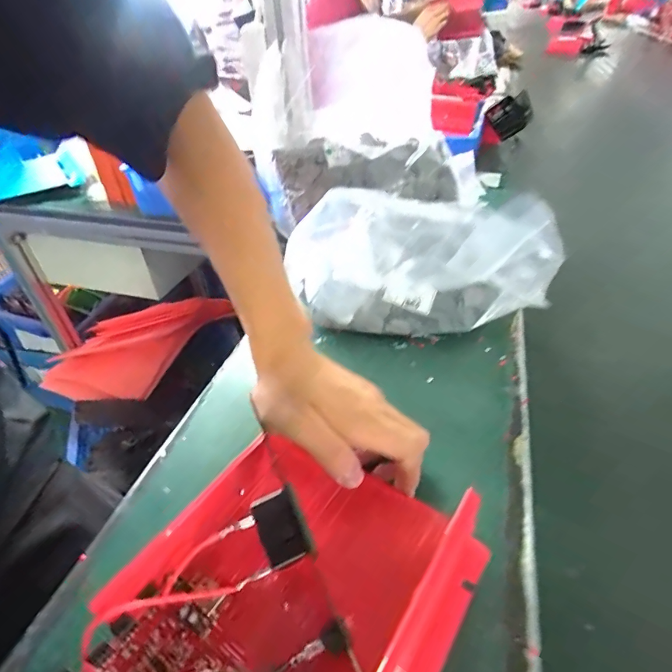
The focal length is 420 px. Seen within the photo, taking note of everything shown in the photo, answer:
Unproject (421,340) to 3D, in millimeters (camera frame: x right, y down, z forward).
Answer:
(88, 5, 433)

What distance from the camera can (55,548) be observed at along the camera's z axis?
362 mm

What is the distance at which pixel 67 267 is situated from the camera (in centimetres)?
94.6

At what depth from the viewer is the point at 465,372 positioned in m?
0.387

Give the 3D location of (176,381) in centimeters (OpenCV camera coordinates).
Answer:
(-39.9, 11.3, 104.9)

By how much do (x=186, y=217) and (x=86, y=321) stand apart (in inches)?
41.32

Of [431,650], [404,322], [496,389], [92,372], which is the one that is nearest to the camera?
[431,650]

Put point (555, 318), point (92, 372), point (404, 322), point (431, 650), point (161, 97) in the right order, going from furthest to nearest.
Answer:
point (555, 318) > point (92, 372) > point (404, 322) > point (161, 97) > point (431, 650)

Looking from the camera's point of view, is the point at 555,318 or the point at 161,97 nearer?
the point at 161,97

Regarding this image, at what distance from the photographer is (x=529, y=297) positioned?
339mm

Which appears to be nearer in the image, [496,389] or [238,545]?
[238,545]

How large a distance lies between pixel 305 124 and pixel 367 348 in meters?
0.328

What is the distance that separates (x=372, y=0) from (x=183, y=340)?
40.67 inches

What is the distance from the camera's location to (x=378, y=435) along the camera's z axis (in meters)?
0.277

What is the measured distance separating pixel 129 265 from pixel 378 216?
2.389ft

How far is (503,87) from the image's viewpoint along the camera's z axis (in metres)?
1.472

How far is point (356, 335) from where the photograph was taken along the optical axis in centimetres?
43.5

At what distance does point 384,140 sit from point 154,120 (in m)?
0.358

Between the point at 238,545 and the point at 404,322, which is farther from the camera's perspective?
the point at 404,322

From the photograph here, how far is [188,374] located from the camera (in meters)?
1.059

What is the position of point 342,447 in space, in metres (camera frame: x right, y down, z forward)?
(0.004, 0.072, 0.271)

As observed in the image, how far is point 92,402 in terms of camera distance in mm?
976

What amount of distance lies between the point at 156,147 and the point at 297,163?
0.842ft
